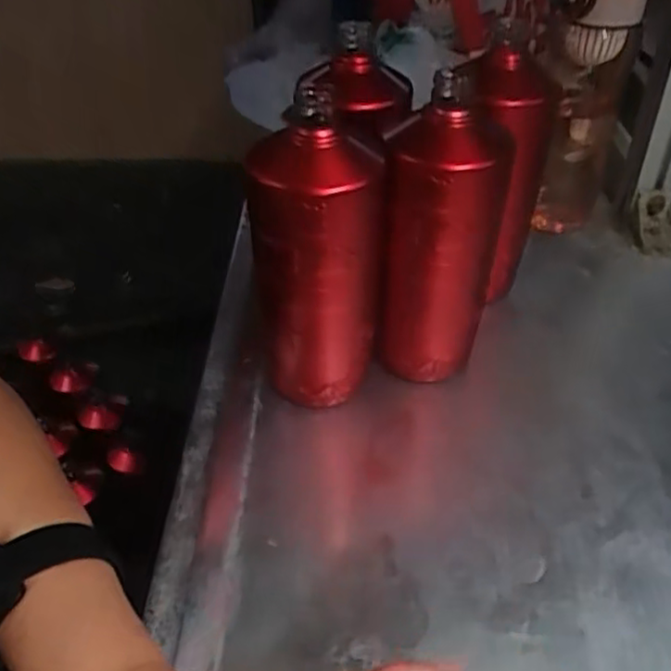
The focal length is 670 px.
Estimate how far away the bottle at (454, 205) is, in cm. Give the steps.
Opposite edges: (450, 68), (438, 382)
Actual size ≈ 21.8 cm
Size in the image = √((450 − 438)² + (382 − 68)²) = 314 px
Distance from the camera = focal length × actual size / size in the image = 670 × 21.8 / 314 = 46.5 cm
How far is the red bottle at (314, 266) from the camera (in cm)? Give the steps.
Opposite edges: (312, 83), (312, 408)
Actual size ≈ 21.3 cm
Size in the image = 408 − 83 = 325 px
Distance from the camera = focal length × actual size / size in the image = 670 × 21.3 / 325 = 43.9 cm
